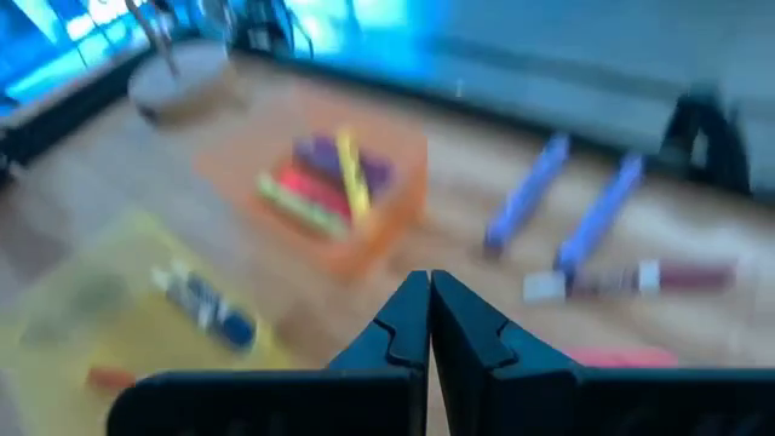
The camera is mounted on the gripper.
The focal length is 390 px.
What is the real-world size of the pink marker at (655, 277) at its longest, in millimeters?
I make the pink marker at (655, 277) about 139 millimeters.
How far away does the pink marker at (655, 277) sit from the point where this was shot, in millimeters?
Around 274 millimeters.
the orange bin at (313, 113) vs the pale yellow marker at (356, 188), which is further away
My answer is the orange bin.
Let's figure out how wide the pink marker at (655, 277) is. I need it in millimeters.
21 millimeters
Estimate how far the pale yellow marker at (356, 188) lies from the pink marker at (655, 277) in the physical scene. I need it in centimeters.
About 23.2 centimeters, straight-line.
